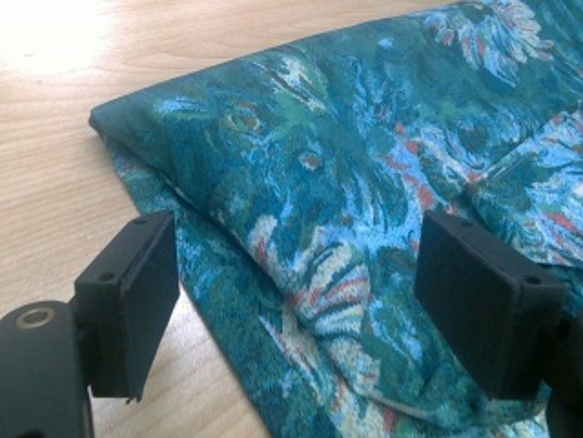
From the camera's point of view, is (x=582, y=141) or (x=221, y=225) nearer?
(x=221, y=225)

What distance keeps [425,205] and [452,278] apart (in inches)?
3.98

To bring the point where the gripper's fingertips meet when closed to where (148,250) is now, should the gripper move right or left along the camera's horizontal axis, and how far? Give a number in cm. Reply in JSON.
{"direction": "left", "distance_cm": 3.1}

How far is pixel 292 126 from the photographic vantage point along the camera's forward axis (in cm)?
15.8

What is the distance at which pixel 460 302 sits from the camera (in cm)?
8.6

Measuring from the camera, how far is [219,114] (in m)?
0.149

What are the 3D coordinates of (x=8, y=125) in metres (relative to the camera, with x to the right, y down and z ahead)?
(-0.115, -0.038, 0.151)

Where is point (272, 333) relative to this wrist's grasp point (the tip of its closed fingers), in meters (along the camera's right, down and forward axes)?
(-0.008, 0.032, 0.023)

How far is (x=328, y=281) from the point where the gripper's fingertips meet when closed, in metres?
0.031

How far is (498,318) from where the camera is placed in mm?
74

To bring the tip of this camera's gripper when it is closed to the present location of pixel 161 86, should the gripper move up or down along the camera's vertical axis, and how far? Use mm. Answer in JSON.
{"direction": "up", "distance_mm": 59}

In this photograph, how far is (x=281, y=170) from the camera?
0.480 feet

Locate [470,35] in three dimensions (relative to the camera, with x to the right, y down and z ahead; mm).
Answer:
(114, -117, 260)

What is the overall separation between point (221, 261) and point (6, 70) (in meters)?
0.131

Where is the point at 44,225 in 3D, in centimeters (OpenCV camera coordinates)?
(-8.9, 0.2, 13.5)

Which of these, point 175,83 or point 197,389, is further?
point 175,83

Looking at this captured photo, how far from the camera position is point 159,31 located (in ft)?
0.676

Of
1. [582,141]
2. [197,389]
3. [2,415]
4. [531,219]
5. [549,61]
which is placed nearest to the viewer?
[2,415]

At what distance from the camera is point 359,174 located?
0.179m

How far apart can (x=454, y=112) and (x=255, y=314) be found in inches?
6.55

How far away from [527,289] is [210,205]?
10.0 cm

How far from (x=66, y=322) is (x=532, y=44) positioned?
338mm

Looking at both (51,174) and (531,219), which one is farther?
(531,219)

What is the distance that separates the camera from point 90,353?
66mm

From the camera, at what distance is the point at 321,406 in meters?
0.126

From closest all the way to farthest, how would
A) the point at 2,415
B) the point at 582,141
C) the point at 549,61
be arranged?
the point at 2,415, the point at 582,141, the point at 549,61

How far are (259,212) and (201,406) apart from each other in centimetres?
6.5
